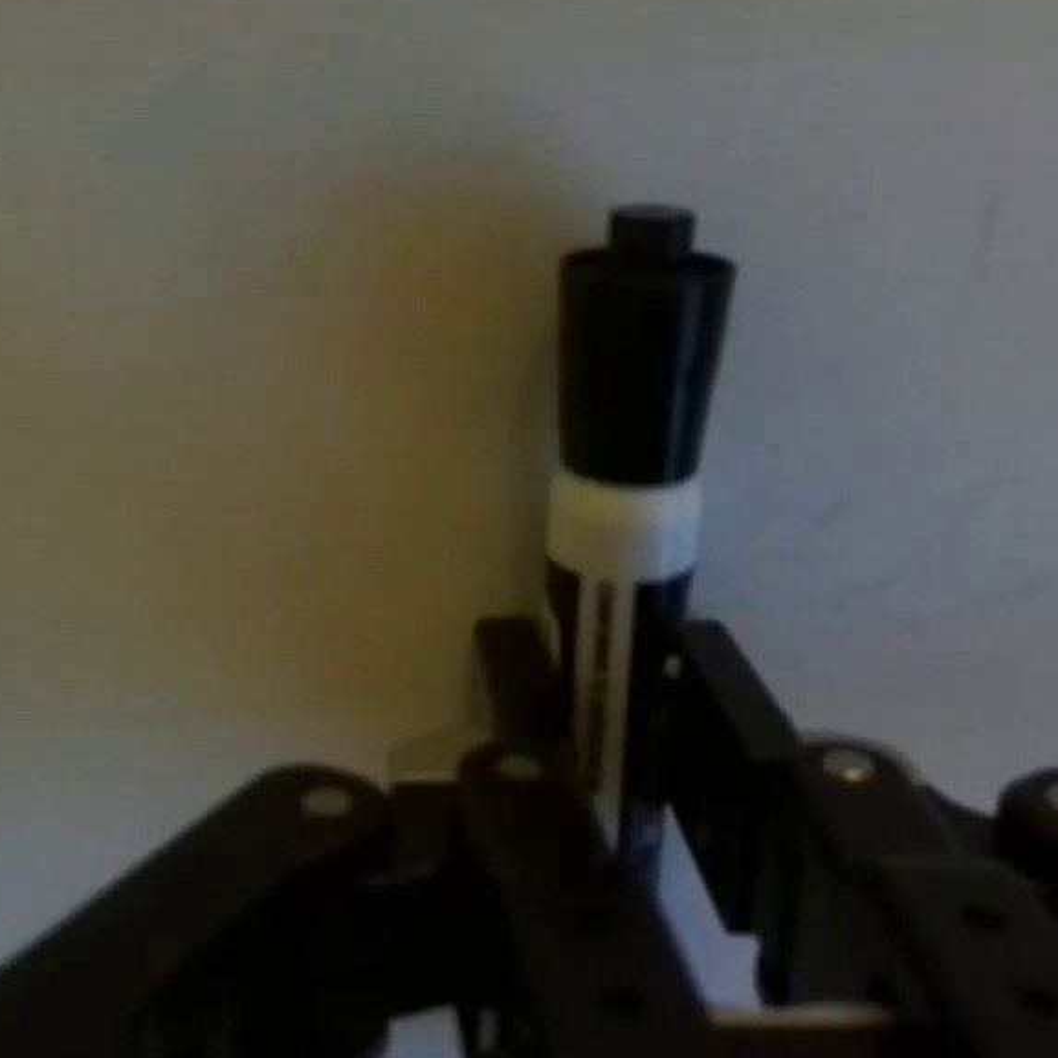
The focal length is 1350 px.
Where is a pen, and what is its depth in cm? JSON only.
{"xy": [642, 285], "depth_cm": 13.8}
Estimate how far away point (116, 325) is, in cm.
16.4
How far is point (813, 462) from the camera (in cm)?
16.8
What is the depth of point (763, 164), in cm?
15.5
